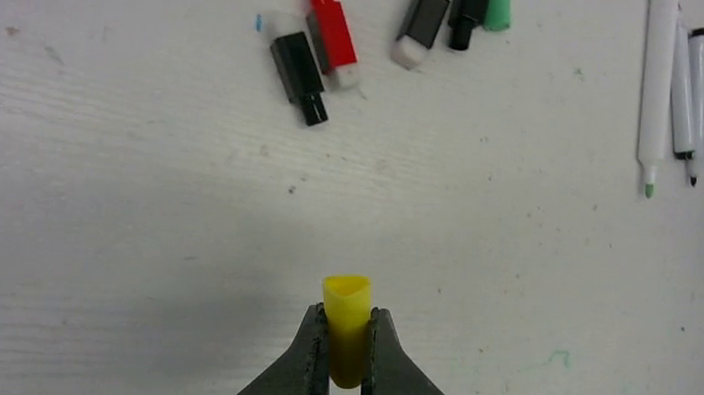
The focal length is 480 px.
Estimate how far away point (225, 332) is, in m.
0.184
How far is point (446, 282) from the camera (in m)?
0.221
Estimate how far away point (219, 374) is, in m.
0.184
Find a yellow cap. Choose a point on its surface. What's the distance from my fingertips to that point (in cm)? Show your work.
Where the fingertips would meet: pixel (361, 320), depth ≈ 14.8 cm
Yellow cap: pixel (347, 309), depth ≈ 12.5 cm
Ahead = object depth - fingertip depth = 12.5 - 14.8 = -2.3 cm
Right of the fingertips ≈ -0.2 cm
Down from the fingertips ≈ -0.7 cm
Total distance = √(ahead² + right² + down²) = √((-2.3)² + (-0.2)² + (-0.7)²) = 2.4 cm
